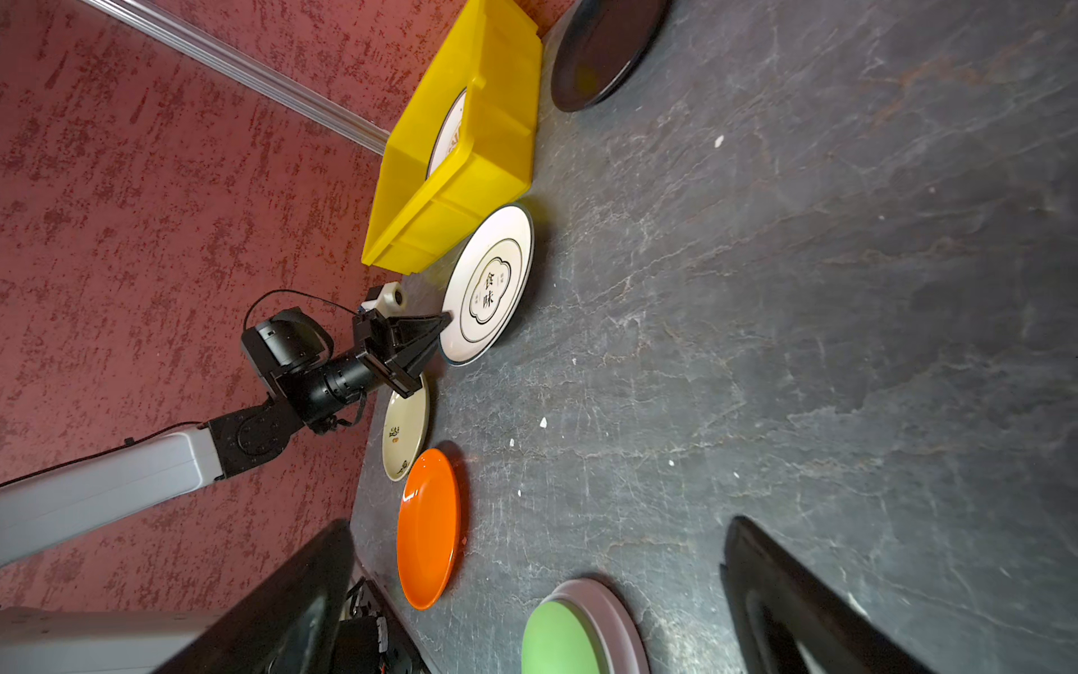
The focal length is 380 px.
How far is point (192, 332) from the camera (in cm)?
61.7
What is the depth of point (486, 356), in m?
0.435
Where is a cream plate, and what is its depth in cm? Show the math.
Position in the image: (488, 279)
Edges: (455, 364), (517, 204)
Apparent span = √((517 − 455)² + (364 − 204)²) = 172 px
Actual span ≈ 18.1 cm
Depth = focal length × actual span ÷ apparent span = 380 × 18.1 ÷ 172 = 40.0 cm
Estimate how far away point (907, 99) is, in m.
0.180
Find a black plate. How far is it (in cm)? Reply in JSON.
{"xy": [612, 29], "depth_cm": 37.8}
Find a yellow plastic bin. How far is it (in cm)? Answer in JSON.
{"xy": [428, 212], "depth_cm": 49.0}
